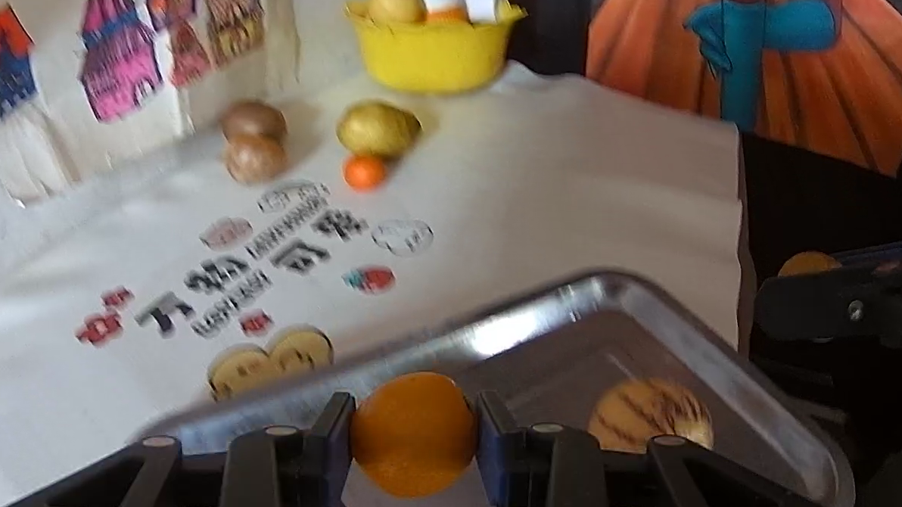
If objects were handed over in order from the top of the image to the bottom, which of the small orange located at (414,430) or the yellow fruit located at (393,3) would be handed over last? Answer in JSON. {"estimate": "the small orange"}
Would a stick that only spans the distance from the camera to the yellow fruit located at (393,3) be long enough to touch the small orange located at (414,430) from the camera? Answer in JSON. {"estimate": "yes"}
